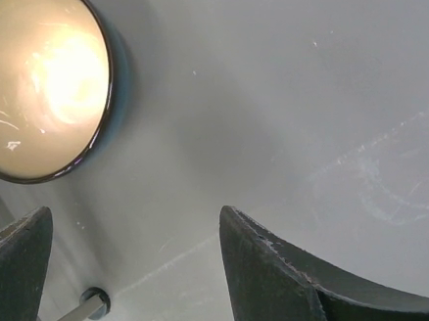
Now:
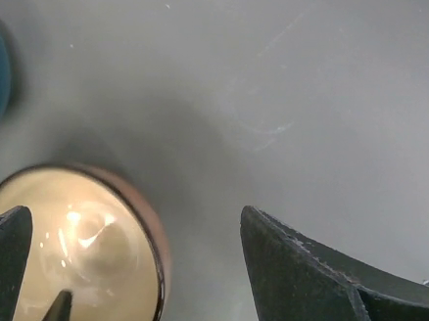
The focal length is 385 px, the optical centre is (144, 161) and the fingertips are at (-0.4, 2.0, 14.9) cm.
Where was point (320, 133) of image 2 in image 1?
out of view
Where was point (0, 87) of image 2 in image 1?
[118, 109]
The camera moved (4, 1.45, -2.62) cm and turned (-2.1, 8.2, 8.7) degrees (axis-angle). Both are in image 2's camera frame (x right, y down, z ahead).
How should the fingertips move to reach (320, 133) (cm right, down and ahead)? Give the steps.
In image 1: out of view, so can't triangulate
Depth ≈ 24.3 cm
Right of the camera = (x - centre x) · depth / focal length = (320 - 144) · 24.3 / 385 = 11.1 cm
Down from the camera = (y - centre y) · depth / focal length = (133 - 161) · 24.3 / 385 = -1.8 cm
From the fingertips = (right, down, depth) - fingertips = (11.1, -1.8, 24.3) - (-0.4, 2.0, 14.9) = (11.5, -3.8, 9.4) cm
Between the fingers? no
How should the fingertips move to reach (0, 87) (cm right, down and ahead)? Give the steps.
In image 1: (118, 109)
Lens distortion: small
With the camera's turn undone = (118, 109) rotated by (2.1, -8.2, -8.7) degrees = (53, 102)
Disparity in x = 53 - 0 = 53 px
Pixels from centre = 53 - 144 = -91 px
Depth = (focal length · move right - pixels from centre · move ahead) / disparity = (385 · 4 - (-91) · (-2.62)) / 53 = (1540 - 238.42) / 53 = 1301.58 / 53 = 24.6 cm
Right of the camera = (x - centre x) · depth / focal length = (0 - 144) · 24.6 / 385 = -9.2 cm
Down from the camera = (y - centre y) · depth / focal length = (87 - 161) · 24.6 / 385 = -4.7 cm
From the fingertips = (right, down, depth) - fingertips = (-9.2, -4.7, 24.6) - (-0.4, 2.0, 14.9) = (-8.8, -6.7, 9.7) cm
Between the fingers? no
